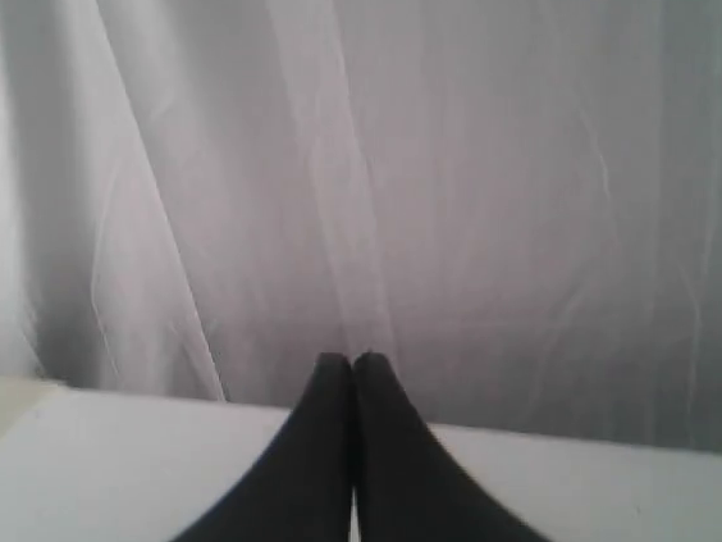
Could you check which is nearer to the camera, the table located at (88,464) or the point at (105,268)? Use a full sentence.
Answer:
Between the table located at (88,464) and the point at (105,268), the one that comes first in depth is the table located at (88,464).
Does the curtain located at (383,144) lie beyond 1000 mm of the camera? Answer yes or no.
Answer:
no
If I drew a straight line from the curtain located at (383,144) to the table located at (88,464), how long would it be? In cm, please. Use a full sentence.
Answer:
Between the curtain located at (383,144) and the table located at (88,464), the distance is 45.5 cm.
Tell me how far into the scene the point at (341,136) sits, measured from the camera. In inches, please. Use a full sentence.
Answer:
The estimated depth of the point at (341,136) from the camera is 23.7 in.
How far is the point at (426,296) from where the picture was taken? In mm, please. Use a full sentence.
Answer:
The point at (426,296) is at a depth of 650 mm.
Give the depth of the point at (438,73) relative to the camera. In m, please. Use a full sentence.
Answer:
From the lens, the point at (438,73) is about 0.545 m away.
